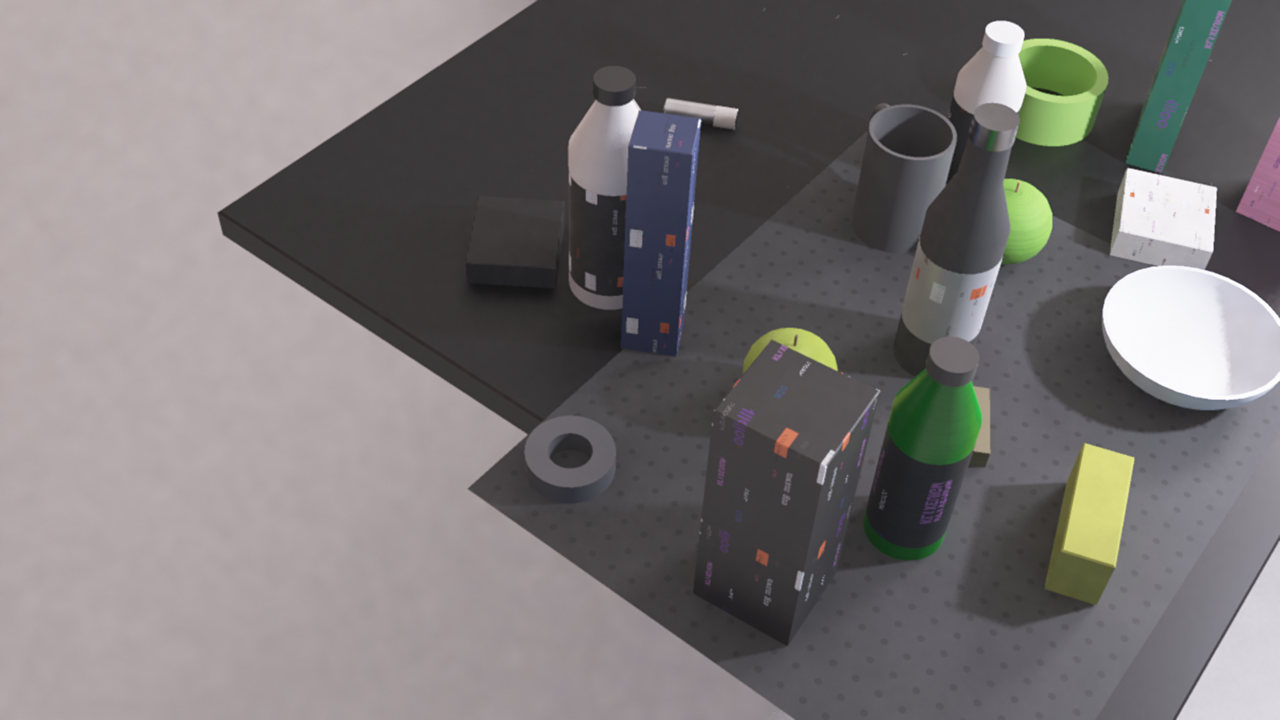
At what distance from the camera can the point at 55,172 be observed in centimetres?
240.8

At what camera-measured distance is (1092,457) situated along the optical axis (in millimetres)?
984

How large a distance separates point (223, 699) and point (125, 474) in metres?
0.401

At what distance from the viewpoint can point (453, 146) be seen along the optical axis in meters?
1.256

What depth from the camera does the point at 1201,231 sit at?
3.841 ft

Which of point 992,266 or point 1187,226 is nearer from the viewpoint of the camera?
point 992,266

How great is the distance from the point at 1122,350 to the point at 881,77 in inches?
15.07

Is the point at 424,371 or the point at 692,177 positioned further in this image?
the point at 424,371

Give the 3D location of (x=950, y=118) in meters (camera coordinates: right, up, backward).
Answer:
(0.259, 0.201, -1.186)

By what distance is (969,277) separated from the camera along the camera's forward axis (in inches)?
39.57

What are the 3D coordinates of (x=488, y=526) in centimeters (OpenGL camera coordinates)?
(-20.8, -22.8, -195.2)

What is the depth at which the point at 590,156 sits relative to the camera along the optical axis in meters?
1.024

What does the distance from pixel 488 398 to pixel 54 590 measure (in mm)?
1051

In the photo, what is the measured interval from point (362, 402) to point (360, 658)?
16.88 inches

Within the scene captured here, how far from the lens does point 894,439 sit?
907 mm

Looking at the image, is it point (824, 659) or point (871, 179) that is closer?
point (824, 659)

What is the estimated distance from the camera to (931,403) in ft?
2.871
